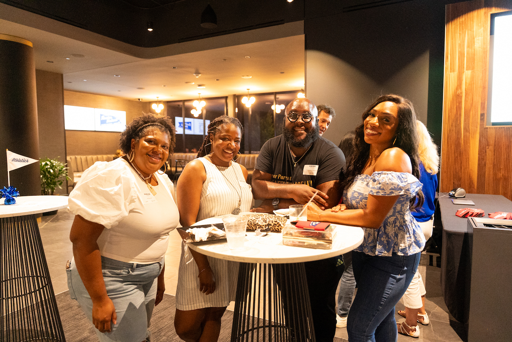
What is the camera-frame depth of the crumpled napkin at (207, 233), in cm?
127.3
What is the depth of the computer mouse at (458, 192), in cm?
363.3
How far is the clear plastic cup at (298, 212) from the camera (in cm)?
158.2
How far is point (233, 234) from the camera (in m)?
1.219
